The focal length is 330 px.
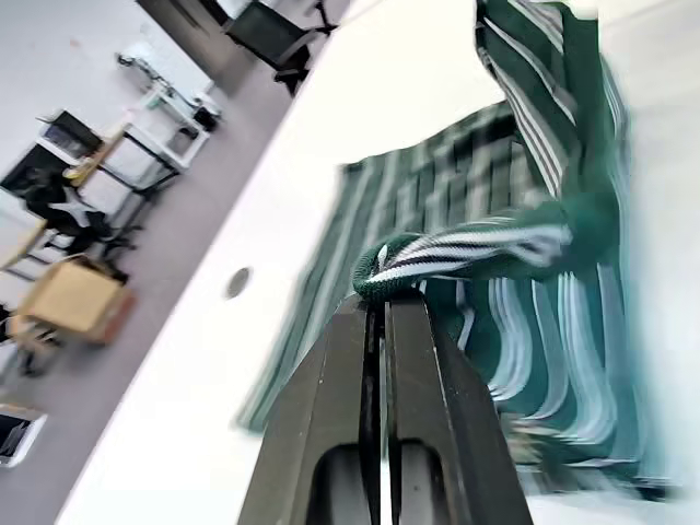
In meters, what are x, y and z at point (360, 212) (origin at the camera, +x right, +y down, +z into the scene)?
(-0.003, -0.078, 0.378)

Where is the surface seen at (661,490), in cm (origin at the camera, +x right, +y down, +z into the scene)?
(13.6, 9.6, 14.7)

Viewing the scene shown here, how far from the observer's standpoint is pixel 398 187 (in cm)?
36.0

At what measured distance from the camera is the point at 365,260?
92 mm

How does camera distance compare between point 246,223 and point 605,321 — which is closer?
point 605,321

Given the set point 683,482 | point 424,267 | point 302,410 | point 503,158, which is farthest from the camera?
point 503,158

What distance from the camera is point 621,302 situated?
0.616 ft

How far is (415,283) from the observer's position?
0.082 metres

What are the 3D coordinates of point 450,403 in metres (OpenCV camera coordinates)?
(0.015, 0.021, 0.057)

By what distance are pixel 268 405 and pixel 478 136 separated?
1.067ft

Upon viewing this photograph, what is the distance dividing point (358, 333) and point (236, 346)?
1.147 feet

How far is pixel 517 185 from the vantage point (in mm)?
267

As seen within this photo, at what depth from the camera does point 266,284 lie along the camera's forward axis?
416 mm

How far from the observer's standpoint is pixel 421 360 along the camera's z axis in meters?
0.063

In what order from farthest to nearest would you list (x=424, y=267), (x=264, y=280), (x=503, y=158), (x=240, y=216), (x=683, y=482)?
(x=240, y=216) → (x=264, y=280) → (x=503, y=158) → (x=683, y=482) → (x=424, y=267)

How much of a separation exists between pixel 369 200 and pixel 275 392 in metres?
0.227

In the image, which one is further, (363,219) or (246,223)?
(246,223)

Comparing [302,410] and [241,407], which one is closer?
[302,410]

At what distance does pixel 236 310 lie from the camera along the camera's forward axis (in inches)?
16.68

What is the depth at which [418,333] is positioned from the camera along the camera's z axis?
69mm

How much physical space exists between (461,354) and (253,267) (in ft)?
1.417

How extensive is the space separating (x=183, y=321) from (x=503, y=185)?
457 millimetres
